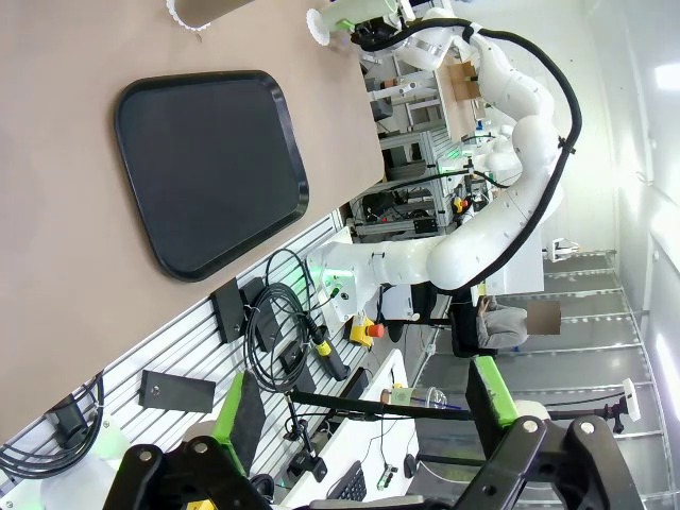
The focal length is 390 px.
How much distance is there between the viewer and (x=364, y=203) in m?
2.95

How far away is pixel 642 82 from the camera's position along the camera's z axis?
290.9 cm

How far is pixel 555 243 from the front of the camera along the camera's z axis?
116.87 inches

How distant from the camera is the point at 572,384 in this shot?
312.9 cm

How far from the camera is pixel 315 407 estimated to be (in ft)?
3.03

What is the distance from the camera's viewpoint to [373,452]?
41.79 inches

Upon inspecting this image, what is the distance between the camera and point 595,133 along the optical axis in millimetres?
4193

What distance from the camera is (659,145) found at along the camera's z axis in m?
2.93

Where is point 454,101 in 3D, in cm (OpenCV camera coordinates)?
(73.3, -97.8, 220.7)

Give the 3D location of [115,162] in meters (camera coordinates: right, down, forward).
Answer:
(-0.251, -0.108, 0.378)

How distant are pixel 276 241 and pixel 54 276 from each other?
1.185 ft

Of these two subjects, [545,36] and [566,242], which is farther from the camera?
[545,36]

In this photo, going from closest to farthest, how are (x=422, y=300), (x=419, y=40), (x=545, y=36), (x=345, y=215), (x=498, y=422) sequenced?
(x=498, y=422)
(x=419, y=40)
(x=422, y=300)
(x=345, y=215)
(x=545, y=36)

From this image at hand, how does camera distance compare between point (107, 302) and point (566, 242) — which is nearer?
point (107, 302)

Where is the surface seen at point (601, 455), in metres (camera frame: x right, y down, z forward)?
(0.070, 0.052, 0.075)

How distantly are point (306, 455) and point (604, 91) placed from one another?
5.45m

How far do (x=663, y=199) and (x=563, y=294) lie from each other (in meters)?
1.85

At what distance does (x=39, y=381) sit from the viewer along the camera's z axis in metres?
0.28

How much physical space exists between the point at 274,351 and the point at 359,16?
765 mm

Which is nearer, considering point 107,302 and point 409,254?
point 107,302

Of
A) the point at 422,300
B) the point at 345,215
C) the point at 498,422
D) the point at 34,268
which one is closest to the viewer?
the point at 498,422

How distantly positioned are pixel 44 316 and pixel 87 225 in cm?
10.7

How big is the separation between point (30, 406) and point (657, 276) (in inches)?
197.69
